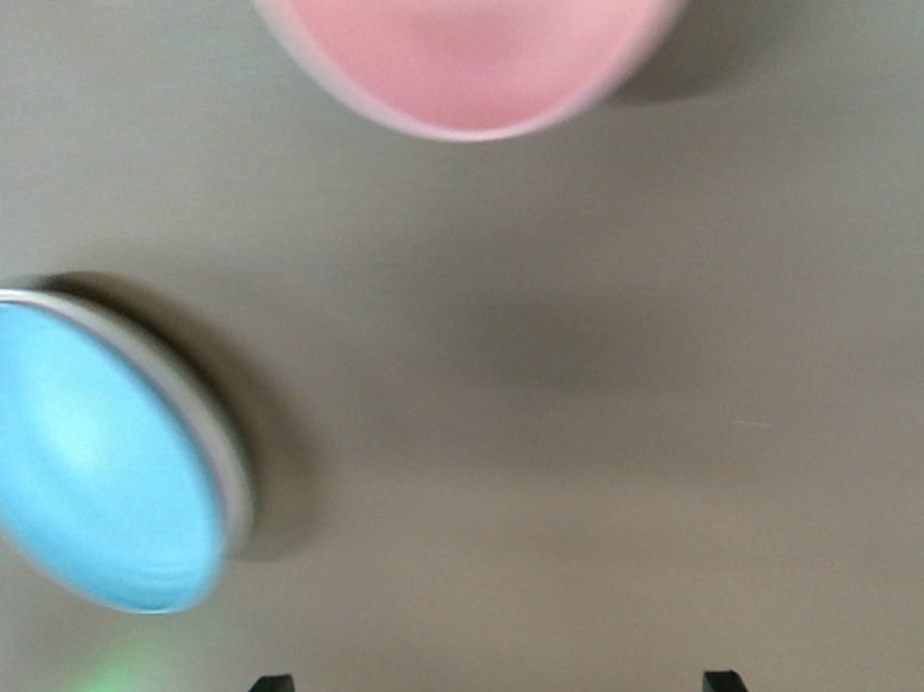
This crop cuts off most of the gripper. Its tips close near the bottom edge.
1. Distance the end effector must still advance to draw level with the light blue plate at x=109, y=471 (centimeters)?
25.9
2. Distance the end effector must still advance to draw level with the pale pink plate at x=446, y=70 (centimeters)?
9.8
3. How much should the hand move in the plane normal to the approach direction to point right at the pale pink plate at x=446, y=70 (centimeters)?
2.4 to the left, then 17.6 up
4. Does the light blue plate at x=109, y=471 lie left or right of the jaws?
left
